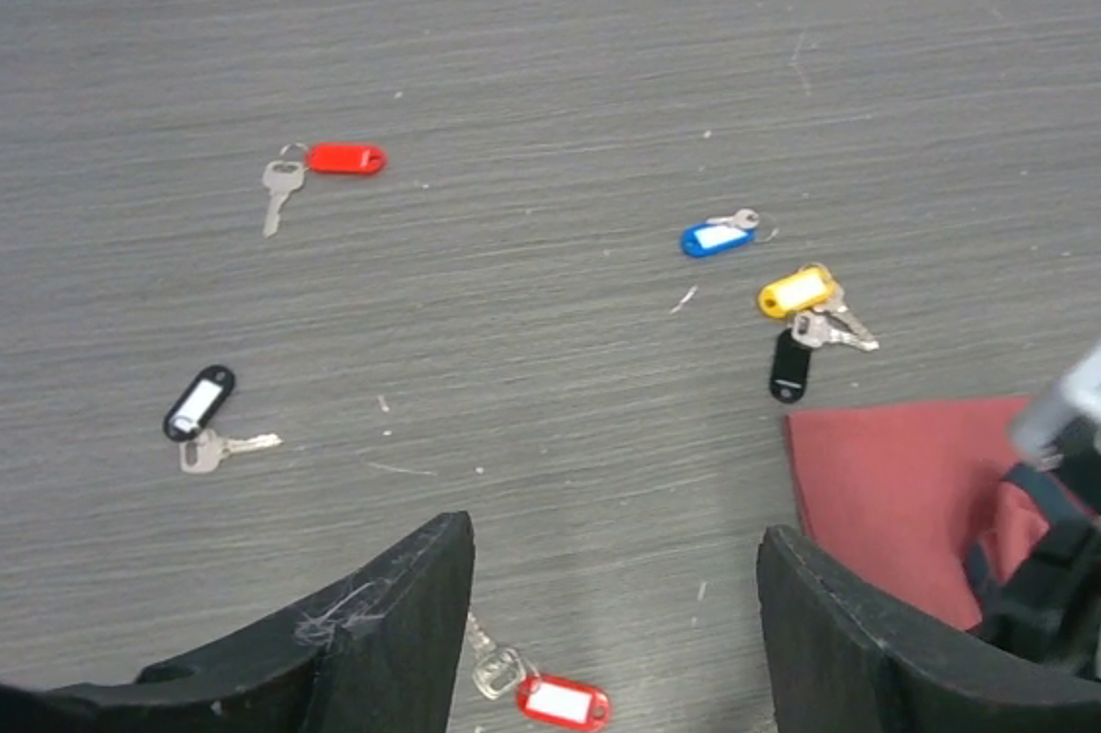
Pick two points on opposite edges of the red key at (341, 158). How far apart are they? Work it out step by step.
True size ≈ 5.0 cm
Edge pixels: (304, 158), (386, 158)
Size in pixels = 386 - 304 = 82 px
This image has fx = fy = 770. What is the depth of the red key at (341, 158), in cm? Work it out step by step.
Depth = focal length * true size / size in pixels = 770 * 5.0 / 82 = 47.0 cm
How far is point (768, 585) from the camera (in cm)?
13.4
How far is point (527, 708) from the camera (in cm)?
38.3
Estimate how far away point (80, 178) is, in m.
0.459
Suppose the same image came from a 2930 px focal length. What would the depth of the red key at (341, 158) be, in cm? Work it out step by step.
Depth = focal length * true size / size in pixels = 2930 * 5.0 / 82 = 178.7 cm
